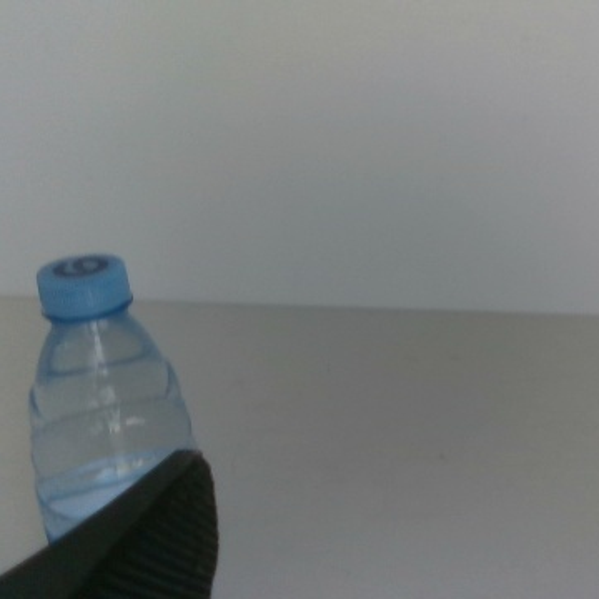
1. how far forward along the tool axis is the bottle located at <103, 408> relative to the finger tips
0.161 metres in the pointing direction.
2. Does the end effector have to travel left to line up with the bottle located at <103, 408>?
yes
